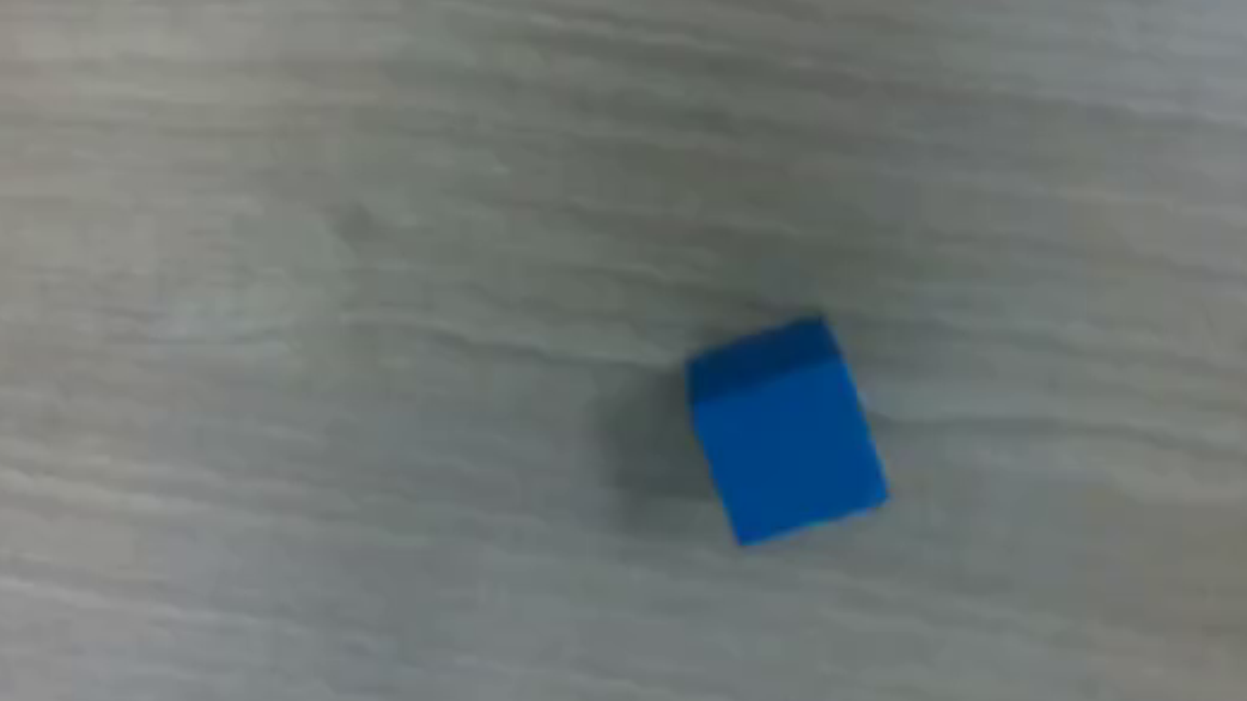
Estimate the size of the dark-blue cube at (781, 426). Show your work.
True size ~ 3.3 cm
Edge pixels: (752, 338), (813, 522)
Size in the image = sqrt((813 - 752)**2 + (522 - 338)**2) = 194 px
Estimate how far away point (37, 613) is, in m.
0.267
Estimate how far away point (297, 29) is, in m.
0.240
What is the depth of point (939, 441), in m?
0.252
